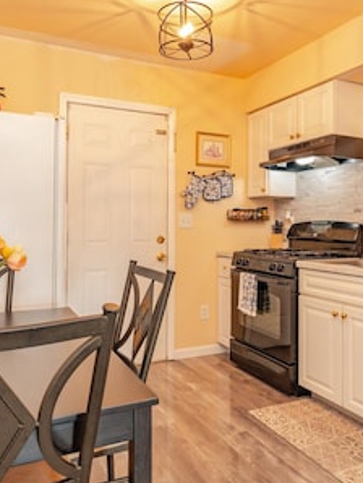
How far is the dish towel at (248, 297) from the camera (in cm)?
326.2
